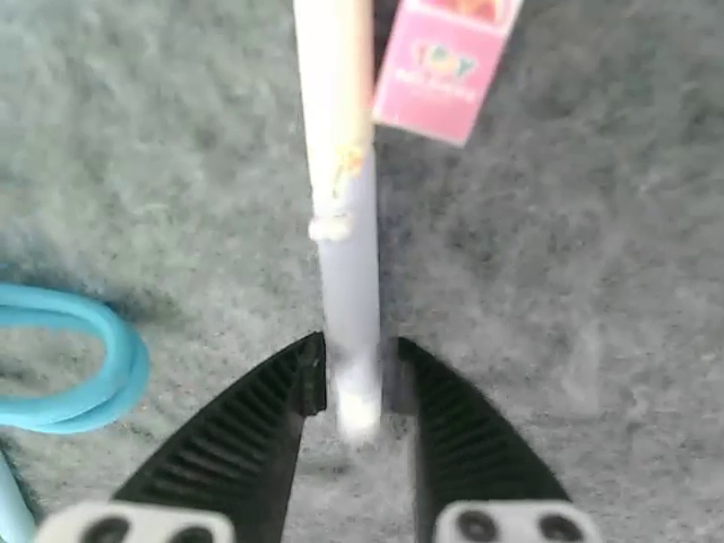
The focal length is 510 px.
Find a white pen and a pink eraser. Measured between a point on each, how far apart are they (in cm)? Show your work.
White pen: at (338, 169), depth ≈ 9.6 cm
Pink eraser: at (448, 50), depth ≈ 7.8 cm
Gap across the image ≈ 2.3 cm
Depth gap = 9.6 - 7.8 = 1.8 cm
Distance = sqrt(gap across the image^2 + depth gap^2) = sqrt(2.3^2 + 1.8^2) = 2.9 cm
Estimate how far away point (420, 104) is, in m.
0.083
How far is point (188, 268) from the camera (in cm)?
12.3
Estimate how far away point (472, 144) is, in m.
0.100
